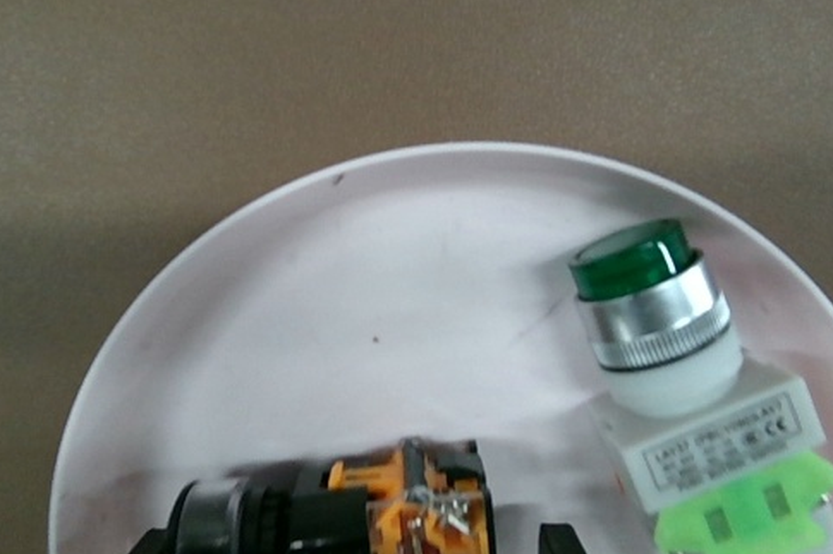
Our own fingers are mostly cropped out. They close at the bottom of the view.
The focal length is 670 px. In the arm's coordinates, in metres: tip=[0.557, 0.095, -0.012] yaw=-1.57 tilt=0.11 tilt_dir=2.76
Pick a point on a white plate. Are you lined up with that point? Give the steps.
White plate: pixel (383, 301)
Where the gripper would land: (363, 546)
Offset right in the image ~ 0.007 m
Offset up in the image ~ 0.063 m
Image right, in the arm's axes = (cos(yaw), sin(yaw)) = (cos(-1.57), sin(-1.57)) = (0.001, -1.000)
Image up, in the arm's axes = (-sin(yaw), cos(yaw)) = (1.000, 0.001)
Move = offset right * image right + offset up * image up = 0.007 * (0.001, -1.000) + 0.063 * (1.000, 0.001) = (0.063, -0.007) m
New position = tip + move = (0.557, 0.095) + (0.063, -0.007) = (0.620, 0.088) m
Distance to move = sqrt(0.063**2 + (-0.007)**2) = 0.063 m
Lined up (within 0.02 m)? 0.063 >= 0.02, so no
